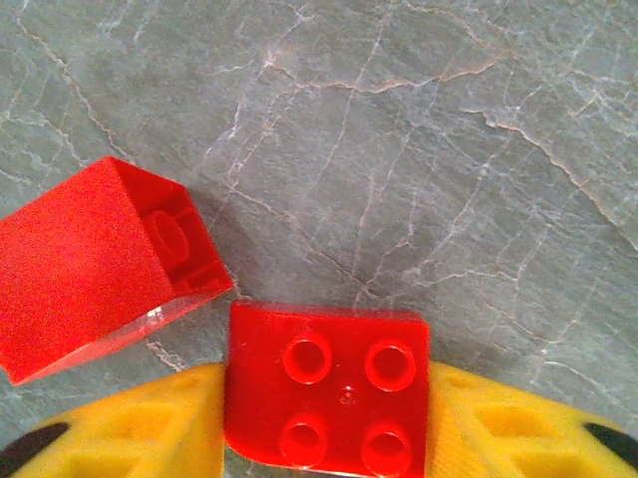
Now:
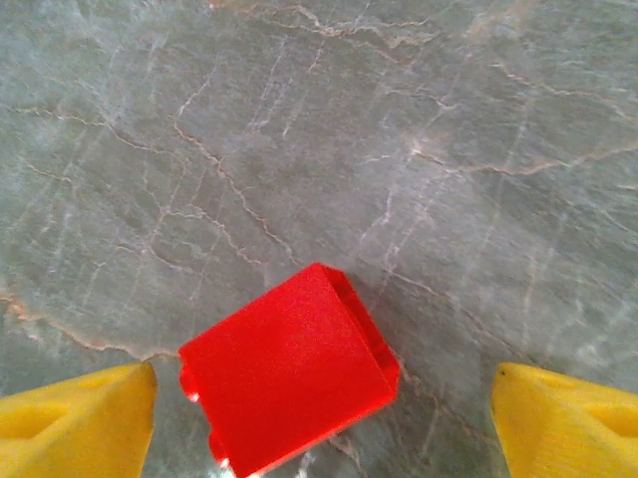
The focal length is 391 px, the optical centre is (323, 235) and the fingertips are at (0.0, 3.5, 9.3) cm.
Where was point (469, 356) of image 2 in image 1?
[301, 275]
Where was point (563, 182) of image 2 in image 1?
[409, 103]
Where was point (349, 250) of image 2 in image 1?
[193, 165]
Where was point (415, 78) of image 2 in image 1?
out of view
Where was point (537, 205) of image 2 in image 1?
[382, 125]
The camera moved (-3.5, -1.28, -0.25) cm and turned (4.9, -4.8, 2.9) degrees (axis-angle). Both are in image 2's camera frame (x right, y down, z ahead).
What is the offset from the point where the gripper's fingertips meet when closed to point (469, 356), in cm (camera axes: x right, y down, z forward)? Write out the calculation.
Match in image 1: (301, 275)
Lens distortion: small
With the camera's turn undone = (301, 275) rotated by (-4.9, 4.8, -2.9) degrees = (337, 309)
Shift in x = 337 − 469 = -132 px
Pixels from centre = 337 − 323 = 14 px
Depth = (focal length × move right − pixels from centre × move ahead) / shift = (391 × (-3.5) − 14 × (-0.25)) / (-132) = (-1368.5 − (-3.5)) / (-132) = -1365 / (-132) = 10.3 cm
Right of the camera = (x − centre x) × depth / focal length = (469 − 323) × 10.3 / 391 = 3.8 cm
Down from the camera = (y − centre y) × depth / focal length = (356 − 235) × 10.3 / 391 = 3.2 cm
From the fingertips = (right, down, depth) − fingertips = (3.8, 3.2, 10.3) − (0.0, 3.5, 9.3) = (3.8, -0.3, 1.0) cm
If I closed now, would that point be between the fingertips? maybe
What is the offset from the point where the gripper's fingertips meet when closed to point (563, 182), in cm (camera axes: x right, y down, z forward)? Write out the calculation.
Match in image 1: (409, 103)
Lens distortion: small
With the camera's turn undone = (409, 103) rotated by (-4.9, 4.8, -2.9) degrees = (435, 132)
Shift in x = 435 − 563 = -128 px
Pixels from centre = 435 − 323 = 112 px
Depth = (focal length × move right − pixels from centre × move ahead) / shift = (391 × (-3.5) − 112 × (-0.25)) / (-128) = (-1368.5 − (-28)) / (-128) = -1340.5 / (-128) = 10.5 cm
Right of the camera = (x − centre x) × depth / focal length = (563 − 323) × 10.5 / 391 = 6.4 cm
Down from the camera = (y − centre y) × depth / focal length = (182 − 235) × 10.5 / 391 = -1.4 cm
From the fingertips = (right, down, depth) − fingertips = (6.4, -1.4, 10.5) − (0.0, 3.5, 9.3) = (6.4, -4.9, 1.2) cm
If I closed now, would that point be between the fingertips? no
